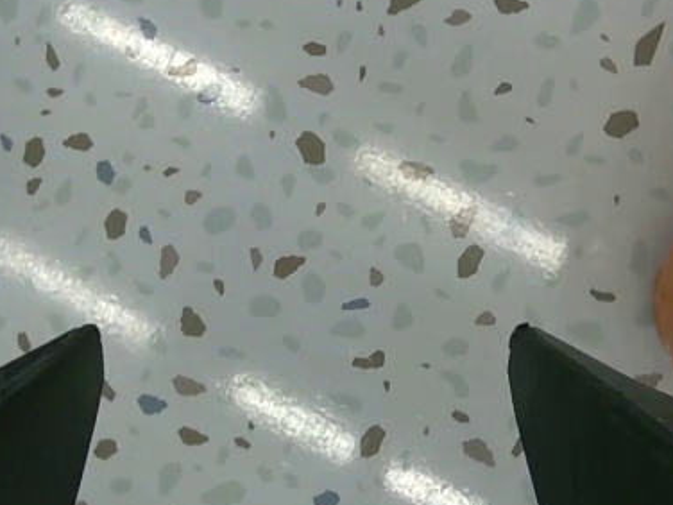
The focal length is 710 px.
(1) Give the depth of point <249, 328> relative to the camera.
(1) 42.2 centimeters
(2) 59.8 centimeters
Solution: (1)
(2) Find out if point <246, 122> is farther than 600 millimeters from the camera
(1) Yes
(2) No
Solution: (2)
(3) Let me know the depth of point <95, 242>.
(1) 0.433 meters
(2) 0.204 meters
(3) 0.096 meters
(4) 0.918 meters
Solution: (1)
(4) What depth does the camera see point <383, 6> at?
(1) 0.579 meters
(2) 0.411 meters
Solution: (2)
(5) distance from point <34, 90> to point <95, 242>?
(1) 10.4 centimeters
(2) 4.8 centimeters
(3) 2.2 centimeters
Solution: (1)
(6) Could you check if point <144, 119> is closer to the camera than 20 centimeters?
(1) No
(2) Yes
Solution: (1)
